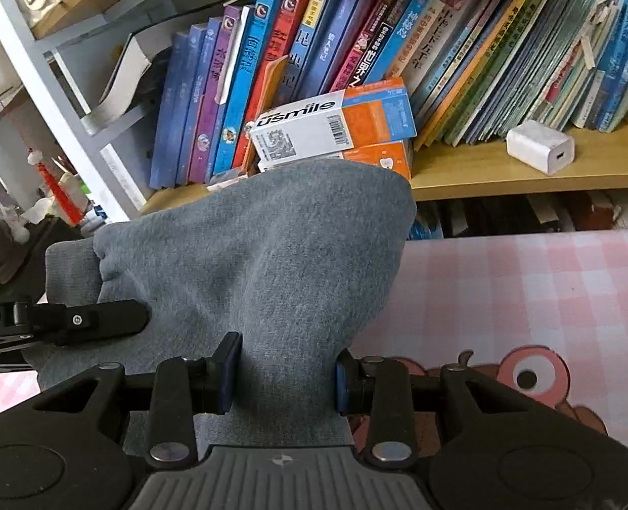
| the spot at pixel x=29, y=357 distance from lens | 15.6 cm |
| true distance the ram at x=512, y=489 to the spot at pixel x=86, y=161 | not in frame |
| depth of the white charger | 26.3 cm |
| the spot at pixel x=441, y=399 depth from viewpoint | 8.2 cm |
